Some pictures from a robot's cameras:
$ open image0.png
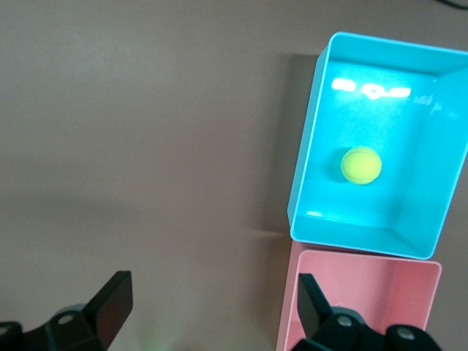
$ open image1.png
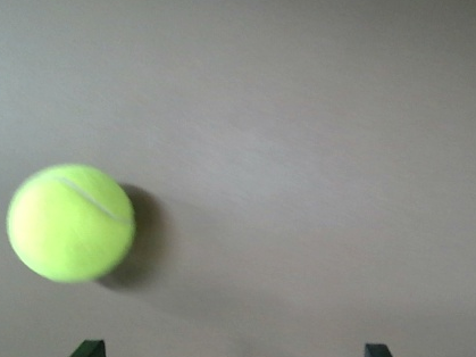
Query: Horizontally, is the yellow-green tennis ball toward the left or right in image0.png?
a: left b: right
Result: b: right
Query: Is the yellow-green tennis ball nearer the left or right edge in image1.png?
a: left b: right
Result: a: left
